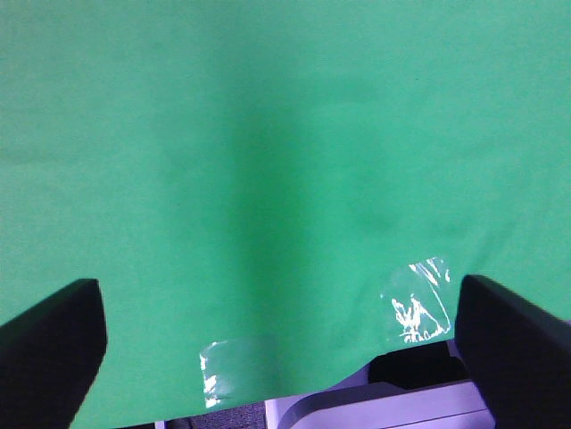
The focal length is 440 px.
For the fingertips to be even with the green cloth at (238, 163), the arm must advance 23 cm.
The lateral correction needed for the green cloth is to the left.
